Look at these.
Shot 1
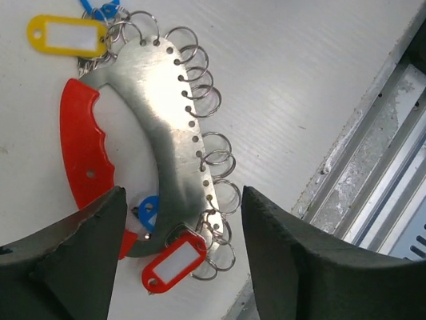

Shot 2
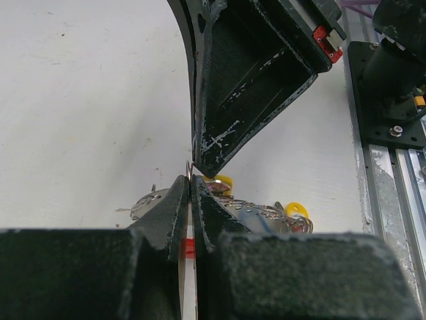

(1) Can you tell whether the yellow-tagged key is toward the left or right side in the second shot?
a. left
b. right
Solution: b
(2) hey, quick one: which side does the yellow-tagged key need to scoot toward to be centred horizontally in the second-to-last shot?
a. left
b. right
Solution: b
